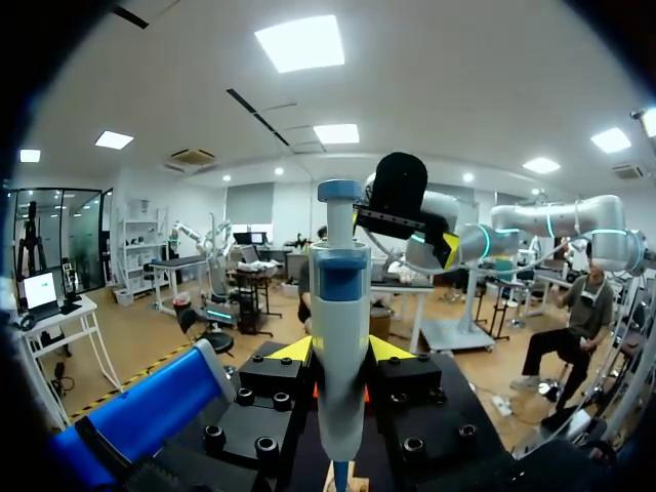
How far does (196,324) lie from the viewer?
2.284 m

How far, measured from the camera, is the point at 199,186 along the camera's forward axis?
4.699m

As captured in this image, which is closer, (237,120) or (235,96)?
(235,96)

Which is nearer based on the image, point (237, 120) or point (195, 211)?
point (237, 120)

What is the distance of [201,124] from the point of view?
79.59 inches

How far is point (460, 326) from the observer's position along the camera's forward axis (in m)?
2.162

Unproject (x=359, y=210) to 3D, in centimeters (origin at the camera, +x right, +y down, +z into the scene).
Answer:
(2.5, -5.4, 25.4)

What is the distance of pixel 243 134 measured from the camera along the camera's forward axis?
102.41 inches

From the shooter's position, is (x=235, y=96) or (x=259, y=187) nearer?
(x=235, y=96)

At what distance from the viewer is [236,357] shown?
69.42 inches

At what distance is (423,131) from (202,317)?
3.901m

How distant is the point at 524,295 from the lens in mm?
2906

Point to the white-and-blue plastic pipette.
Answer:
(339, 296)

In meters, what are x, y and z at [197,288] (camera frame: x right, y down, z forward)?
(-2.859, 0.650, 3.710)

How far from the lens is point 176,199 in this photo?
3.951 meters

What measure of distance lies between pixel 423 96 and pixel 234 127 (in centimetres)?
238.8

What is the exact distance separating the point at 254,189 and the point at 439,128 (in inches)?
193.90

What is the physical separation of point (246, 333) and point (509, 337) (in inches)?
127.91
